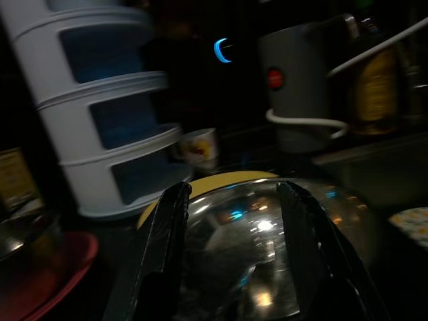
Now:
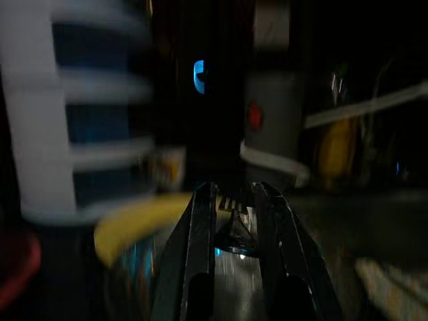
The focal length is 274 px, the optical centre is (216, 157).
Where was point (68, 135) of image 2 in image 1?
[99, 140]
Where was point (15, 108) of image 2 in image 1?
[52, 127]
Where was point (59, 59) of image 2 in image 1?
[74, 73]
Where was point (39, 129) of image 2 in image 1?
[74, 140]
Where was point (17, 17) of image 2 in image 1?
[30, 46]
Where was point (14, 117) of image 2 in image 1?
[53, 135]
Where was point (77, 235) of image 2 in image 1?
[128, 226]
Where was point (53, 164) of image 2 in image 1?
[94, 169]
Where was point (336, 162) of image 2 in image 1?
[376, 104]
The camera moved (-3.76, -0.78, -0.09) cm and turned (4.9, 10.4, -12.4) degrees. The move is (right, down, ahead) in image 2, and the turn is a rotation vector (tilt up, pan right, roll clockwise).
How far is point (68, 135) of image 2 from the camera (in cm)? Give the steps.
In image 1: (99, 140)
Lens distortion: small
Without the rotation = (99, 140) rotated by (-4.9, -10.4, 12.4) degrees = (41, 130)
Disparity in x = 41 - 68 = -27 px
Pixels from centre = 41 - 216 = -175 px
Depth = (focal length * move right - pixels from centre * move ahead) / disparity = (274 * (-3.76) - (-175) * (-0.09)) / (-27) = (-1030.24 - 15.75) / (-27) = -1045.99 / (-27) = 38.7 cm
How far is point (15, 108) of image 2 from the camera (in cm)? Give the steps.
In image 1: (52, 127)
Lens distortion: small
Without the rotation = (52, 127) rotated by (-4.9, -10.4, 12.4) degrees = (-12, 103)
Disparity in x = -12 - 15 = -27 px
Pixels from centre = -12 - 216 = -228 px
Depth = (focal length * move right - pixels from centre * move ahead) / disparity = (274 * (-3.76) - (-228) * (-0.09)) / (-27) = (-1030.24 - 20.52) / (-27) = -1050.76 / (-27) = 38.9 cm
